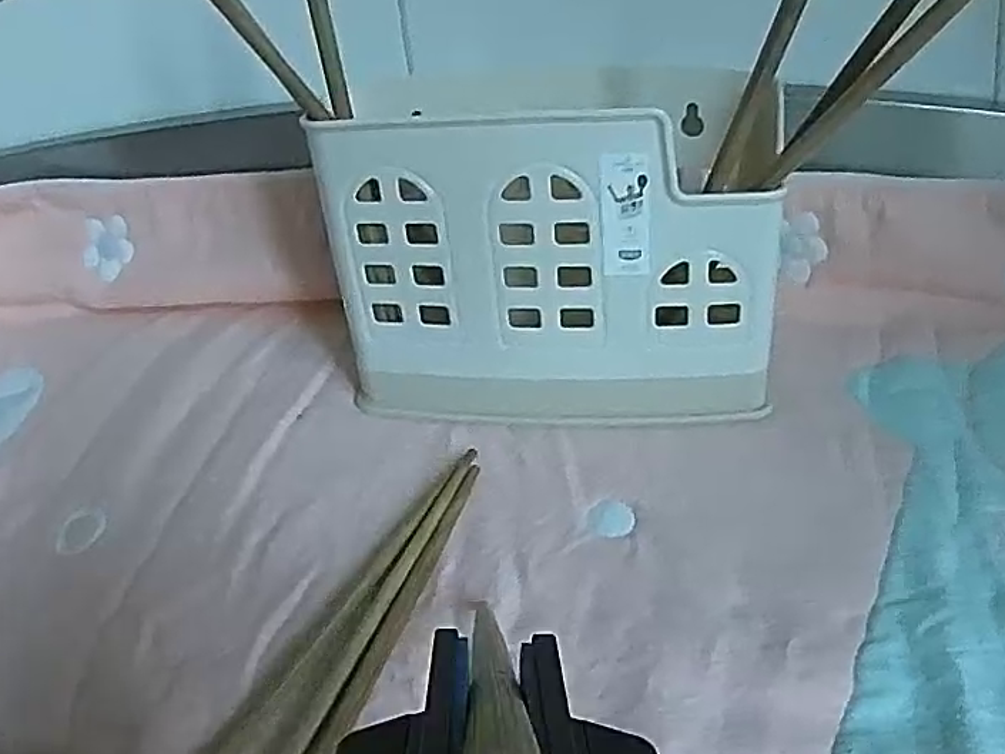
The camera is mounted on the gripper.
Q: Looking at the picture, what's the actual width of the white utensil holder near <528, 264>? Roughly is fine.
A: 19 cm
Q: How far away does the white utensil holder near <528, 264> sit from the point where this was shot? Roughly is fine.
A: 35 cm
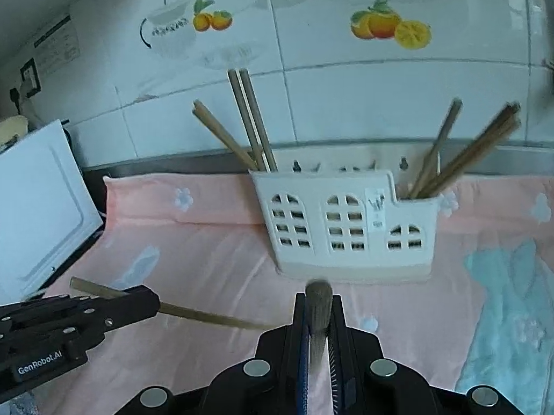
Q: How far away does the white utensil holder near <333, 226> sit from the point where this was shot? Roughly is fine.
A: 35 cm
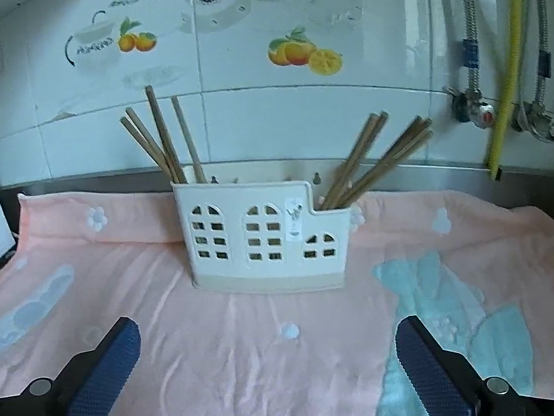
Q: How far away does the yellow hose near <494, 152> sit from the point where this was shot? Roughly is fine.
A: 40 cm
